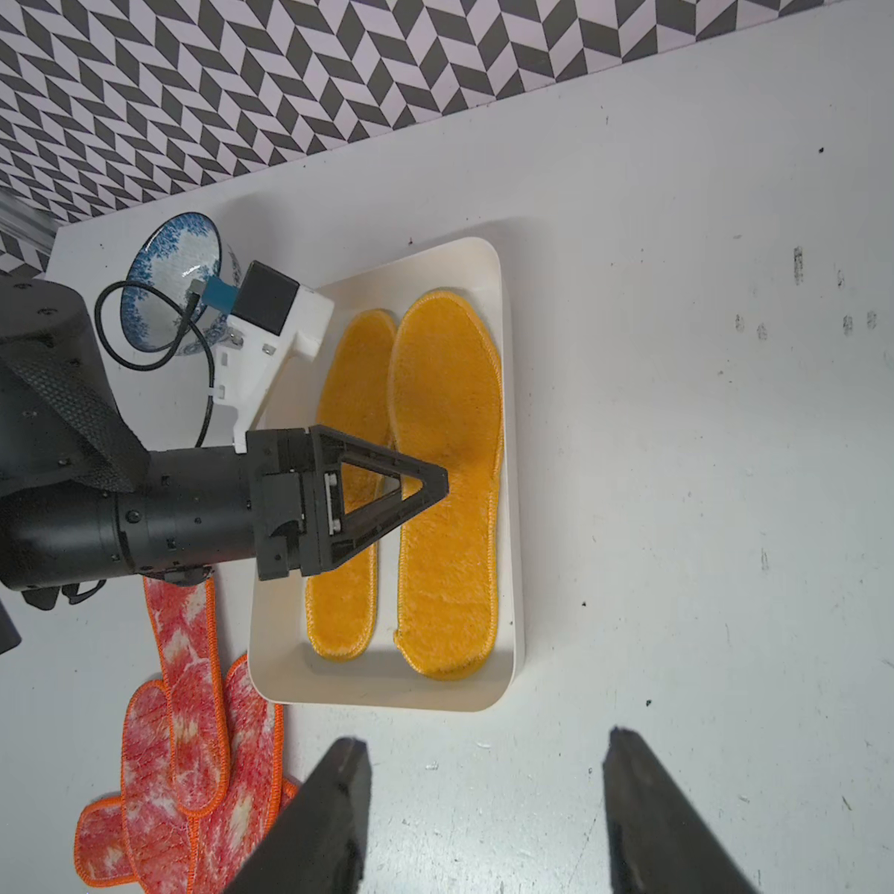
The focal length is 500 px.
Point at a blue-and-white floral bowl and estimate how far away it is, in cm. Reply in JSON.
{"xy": [184, 252], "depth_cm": 47.0}
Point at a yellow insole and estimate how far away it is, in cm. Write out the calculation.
Position in the image: (447, 392)
Opposite edges: (442, 290), (453, 678)
Size in the image = sqrt((453 - 442)^2 + (678 - 290)^2) = 388 px
Physical size: about 24.5 cm
Distance from the camera = focal length * physical size / size in the image = 500 * 24.5 / 388 = 31.6 cm
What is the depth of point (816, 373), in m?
0.27
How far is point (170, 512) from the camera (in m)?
0.22
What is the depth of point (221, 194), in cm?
52.0
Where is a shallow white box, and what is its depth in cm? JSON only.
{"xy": [293, 675], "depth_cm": 33.3}
